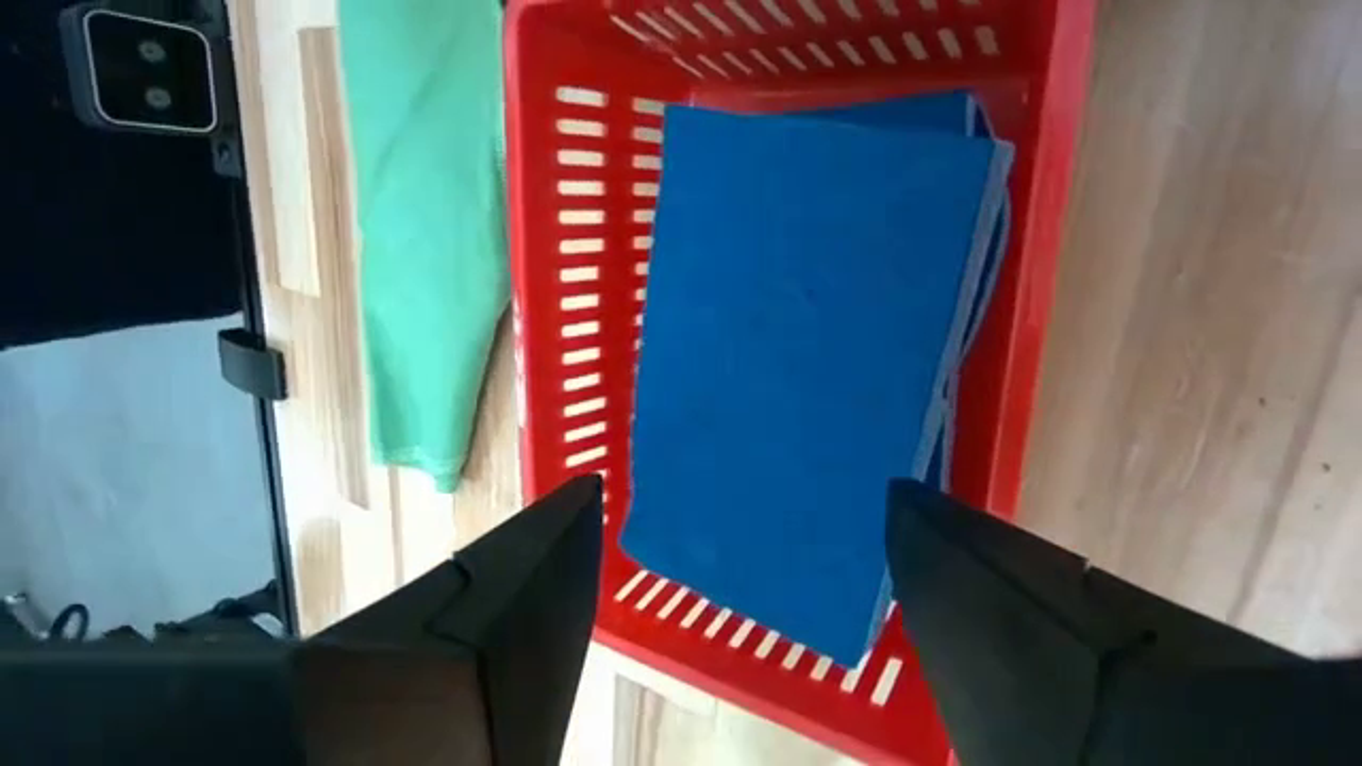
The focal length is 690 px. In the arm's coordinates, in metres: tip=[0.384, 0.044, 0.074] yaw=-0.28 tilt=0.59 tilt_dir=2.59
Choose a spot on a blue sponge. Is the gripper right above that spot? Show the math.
Blue sponge: pixel (809, 352)
Where the gripper would land: (823, 448)
Error right in the picture ≈ -0.004 m
Error up in the picture ≈ 0.020 m
Picture right, in the arm's axes = (cos(yaw), sin(yaw)) = (cos(-0.28), sin(-0.28)) = (0.961, -0.276)
Picture up, in the arm's axes = (-sin(yaw), cos(yaw)) = (0.276, 0.961)
Move = error right * picture right + error up * picture up = -0.004 * (0.961, -0.276) + 0.020 * (0.276, 0.961) = (0.002, 0.020) m
New position = tip + move = (0.384, 0.044) + (0.002, 0.020) = (0.386, 0.064) m
Distance to move = sqrt(0.002^2 + 0.020^2) = 0.02010 m
Lined up (within 0.02 m)? 0.02010 >= 0.02, so no
